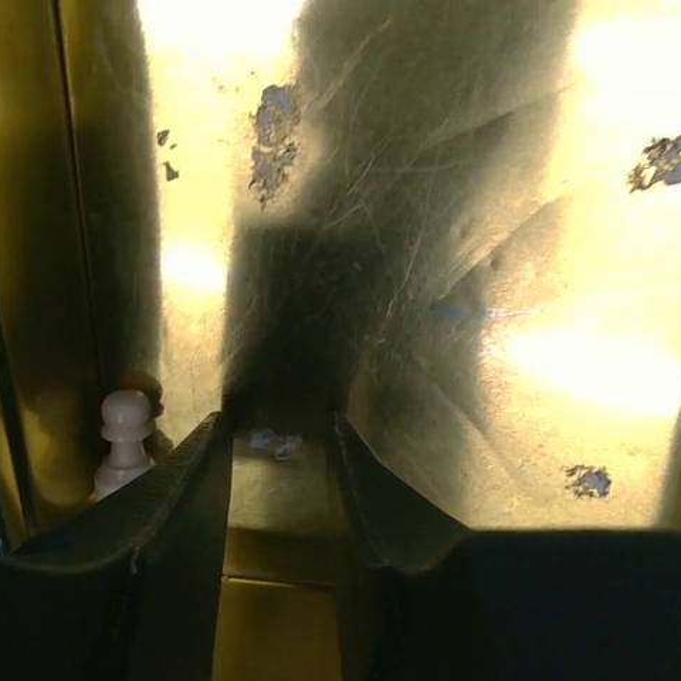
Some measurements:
- side offset the small cream turned-wood pawn at pixel (124, 417): Left: 3.6 cm.
